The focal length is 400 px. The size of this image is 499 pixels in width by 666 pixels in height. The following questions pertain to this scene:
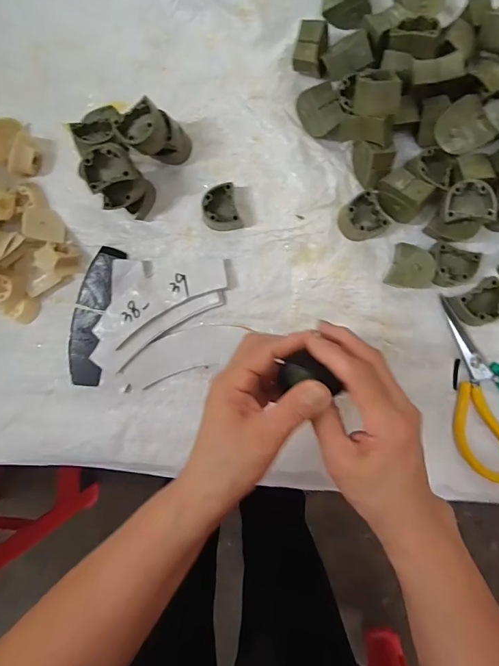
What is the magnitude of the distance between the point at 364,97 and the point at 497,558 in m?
1.224

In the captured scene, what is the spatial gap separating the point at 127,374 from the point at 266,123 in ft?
1.062

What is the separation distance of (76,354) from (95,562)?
238mm

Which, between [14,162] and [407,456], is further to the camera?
[14,162]

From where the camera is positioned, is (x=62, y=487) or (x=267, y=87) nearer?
(x=267, y=87)

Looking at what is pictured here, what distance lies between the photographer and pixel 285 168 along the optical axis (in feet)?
1.408

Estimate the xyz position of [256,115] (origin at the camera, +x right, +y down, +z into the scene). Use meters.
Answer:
(0.008, -0.250, 0.424)

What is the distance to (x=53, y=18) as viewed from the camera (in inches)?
16.38

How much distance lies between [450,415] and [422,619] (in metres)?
0.204

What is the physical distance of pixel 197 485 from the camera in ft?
0.913

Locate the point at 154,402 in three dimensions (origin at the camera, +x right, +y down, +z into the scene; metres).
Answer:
(-0.108, 0.073, 0.472)

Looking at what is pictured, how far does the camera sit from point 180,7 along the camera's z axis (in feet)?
1.326

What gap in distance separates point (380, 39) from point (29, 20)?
39.8 centimetres

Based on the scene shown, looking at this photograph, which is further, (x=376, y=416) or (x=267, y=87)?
(x=267, y=87)

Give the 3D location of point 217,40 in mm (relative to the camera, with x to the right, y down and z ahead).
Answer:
(-37, -333, 411)

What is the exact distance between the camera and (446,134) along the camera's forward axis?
0.379m

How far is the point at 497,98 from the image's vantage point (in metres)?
0.374

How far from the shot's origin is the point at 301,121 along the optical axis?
417mm

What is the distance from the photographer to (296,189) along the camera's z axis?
1.407 ft

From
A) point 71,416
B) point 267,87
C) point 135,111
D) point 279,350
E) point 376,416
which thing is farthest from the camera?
point 71,416

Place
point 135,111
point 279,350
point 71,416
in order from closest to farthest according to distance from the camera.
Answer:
point 279,350 → point 135,111 → point 71,416

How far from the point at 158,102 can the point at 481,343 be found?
0.437 m

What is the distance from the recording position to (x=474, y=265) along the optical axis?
403 mm
